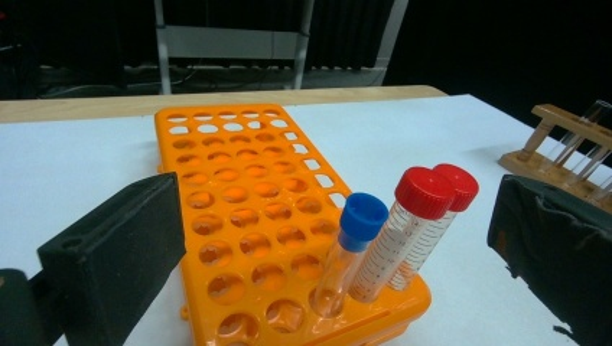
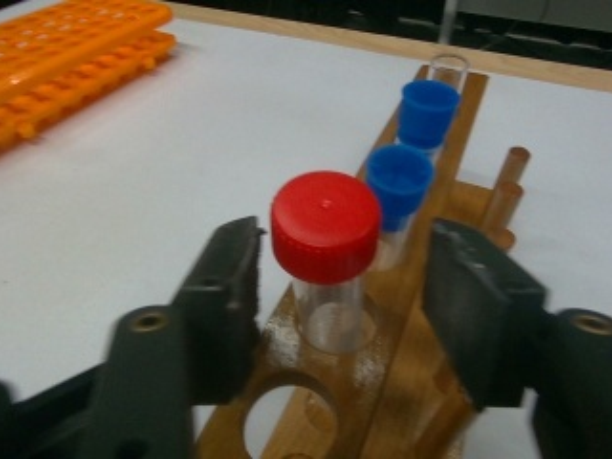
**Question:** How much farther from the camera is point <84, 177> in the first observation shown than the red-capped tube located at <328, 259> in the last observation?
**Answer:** 19.5 centimeters

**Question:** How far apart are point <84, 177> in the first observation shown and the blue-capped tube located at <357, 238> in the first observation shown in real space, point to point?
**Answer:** 25.7 centimeters

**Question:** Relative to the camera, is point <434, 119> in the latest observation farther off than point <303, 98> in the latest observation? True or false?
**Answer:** false

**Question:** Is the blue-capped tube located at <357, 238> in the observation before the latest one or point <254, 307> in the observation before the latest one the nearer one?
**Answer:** the blue-capped tube located at <357, 238> in the observation before the latest one

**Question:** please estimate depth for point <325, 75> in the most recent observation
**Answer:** 39.7 centimeters

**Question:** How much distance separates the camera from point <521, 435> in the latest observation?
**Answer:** 17.0 centimeters

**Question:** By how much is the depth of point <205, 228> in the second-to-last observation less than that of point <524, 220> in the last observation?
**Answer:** 6.6 centimeters

